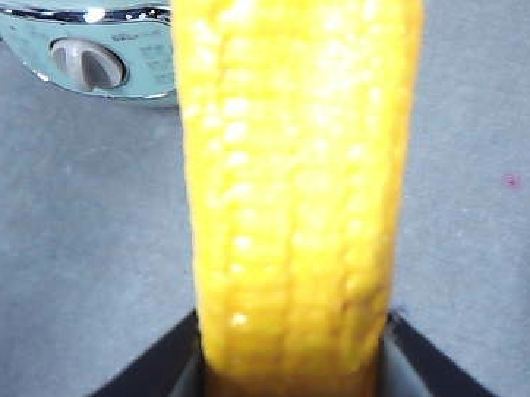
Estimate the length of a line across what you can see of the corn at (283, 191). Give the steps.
Real span ≈ 3.2 cm
Edge pixels: (188, 191), (401, 191)
Span in pixels = 401 − 188 = 213 px
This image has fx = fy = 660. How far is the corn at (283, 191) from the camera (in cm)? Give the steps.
Depth = focal length × real span / span in pixels = 660 × 3.2 / 213 = 9.9 cm
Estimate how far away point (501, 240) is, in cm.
38.1
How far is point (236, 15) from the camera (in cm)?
8.8
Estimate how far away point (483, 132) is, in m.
0.407
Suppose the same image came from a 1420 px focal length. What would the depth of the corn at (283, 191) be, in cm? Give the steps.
Depth = focal length × real span / span in pixels = 1420 × 3.2 / 213 = 21.3 cm
